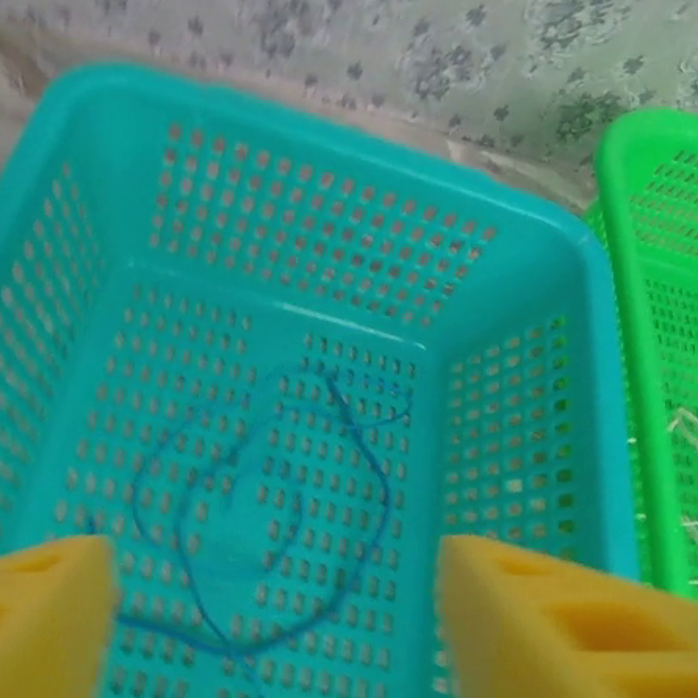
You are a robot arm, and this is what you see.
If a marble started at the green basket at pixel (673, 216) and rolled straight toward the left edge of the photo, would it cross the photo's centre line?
Yes
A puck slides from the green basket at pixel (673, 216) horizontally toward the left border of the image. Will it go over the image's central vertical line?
Yes
